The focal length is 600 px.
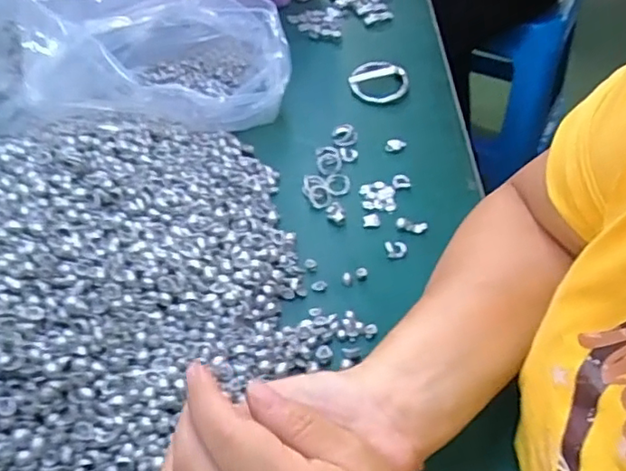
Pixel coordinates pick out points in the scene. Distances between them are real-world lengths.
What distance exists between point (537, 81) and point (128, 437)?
1.110 meters

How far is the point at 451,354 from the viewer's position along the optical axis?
1.028 feet

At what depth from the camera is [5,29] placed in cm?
60.7

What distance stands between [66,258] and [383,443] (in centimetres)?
26.6

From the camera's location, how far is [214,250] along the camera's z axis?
46.7 cm

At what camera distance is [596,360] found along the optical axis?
0.899 feet

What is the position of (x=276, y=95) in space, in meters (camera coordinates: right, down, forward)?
(-0.034, -0.130, 0.556)

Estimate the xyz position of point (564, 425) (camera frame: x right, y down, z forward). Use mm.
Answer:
(118, 89, 282)

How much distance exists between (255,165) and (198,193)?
0.239 feet

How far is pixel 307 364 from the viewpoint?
419 millimetres

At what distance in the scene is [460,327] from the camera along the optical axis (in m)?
0.320

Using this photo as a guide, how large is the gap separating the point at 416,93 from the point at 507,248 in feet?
0.961

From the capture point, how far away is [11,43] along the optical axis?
61.1 centimetres

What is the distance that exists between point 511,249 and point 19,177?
0.364m

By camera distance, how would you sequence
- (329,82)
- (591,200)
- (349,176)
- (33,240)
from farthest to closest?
(329,82) > (349,176) > (33,240) > (591,200)

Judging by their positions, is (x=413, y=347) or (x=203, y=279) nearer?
(x=413, y=347)

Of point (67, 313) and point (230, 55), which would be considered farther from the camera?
point (230, 55)

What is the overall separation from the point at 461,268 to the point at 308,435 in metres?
0.152

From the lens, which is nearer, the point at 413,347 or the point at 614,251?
the point at 614,251

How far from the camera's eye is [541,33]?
3.672 feet

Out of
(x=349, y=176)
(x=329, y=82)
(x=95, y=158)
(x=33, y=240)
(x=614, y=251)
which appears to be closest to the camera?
(x=614, y=251)

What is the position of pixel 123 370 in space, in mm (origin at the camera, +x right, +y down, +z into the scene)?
(-128, 91, 405)

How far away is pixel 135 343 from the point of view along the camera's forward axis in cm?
41.9
